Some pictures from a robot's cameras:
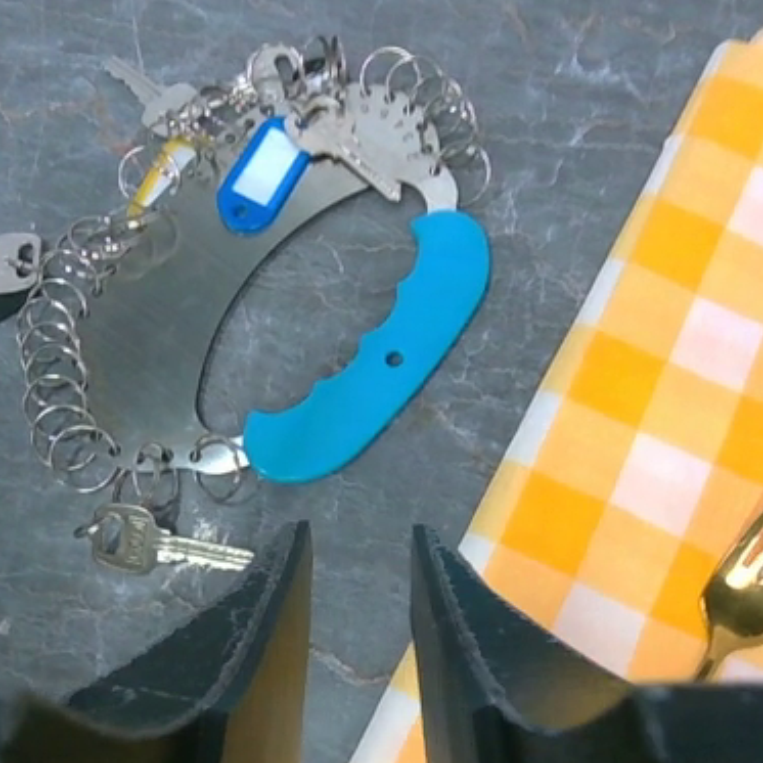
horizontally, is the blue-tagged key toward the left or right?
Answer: left
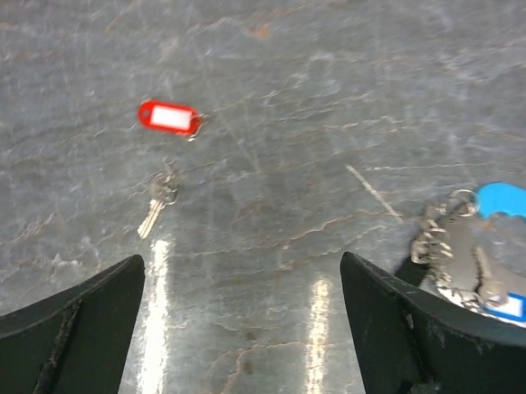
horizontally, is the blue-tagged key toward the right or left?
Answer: right
